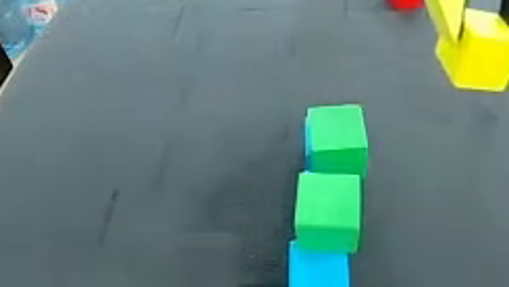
Operator: I'd like to know the width of the green cube near (327, 217).
Robot: 3.0 cm
Operator: Measure the straight-line distance from the blue cube near (316, 273) to the green cube near (327, 217).
Robot: 3.3 cm
